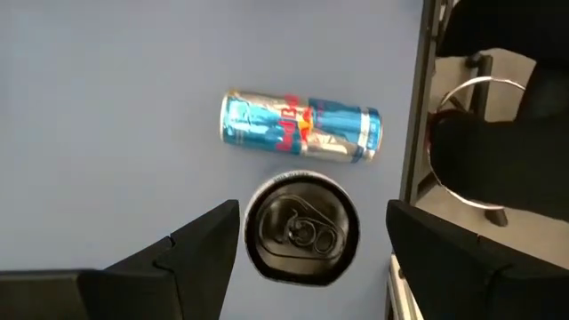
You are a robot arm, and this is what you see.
Question: What's the 3D distance the spot at (x=323, y=111) to the spot at (x=475, y=152)?
Answer: 394 mm.

Question: Please identify which of the spot at (x=495, y=85) and the spot at (x=220, y=72) is nearest the camera.
Answer: The spot at (x=220, y=72).

Question: the depth at the spot at (x=238, y=252)?
Answer: 290 mm.

Question: Estimate the camera's range to the spot at (x=475, y=152).
Answer: 501 mm.

Question: The spot at (x=367, y=228) is how far from the camera?
Answer: 298 mm.

Question: From the camera's point of view, is the spot at (x=131, y=242) or the spot at (x=323, y=111) farther away?
Answer: The spot at (x=131, y=242).

Question: how far apart the spot at (x=220, y=72) and the spot at (x=367, y=228)
Answer: 216 mm.

